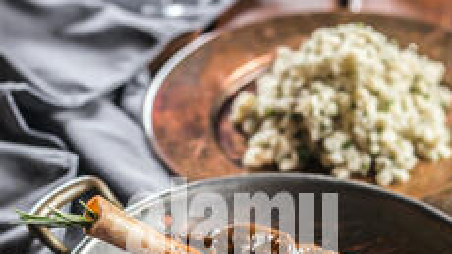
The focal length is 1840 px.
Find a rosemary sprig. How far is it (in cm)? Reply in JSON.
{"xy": [59, 219], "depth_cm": 106.5}
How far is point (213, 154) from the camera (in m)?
1.293
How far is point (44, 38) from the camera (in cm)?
141.3
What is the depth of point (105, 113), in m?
1.338
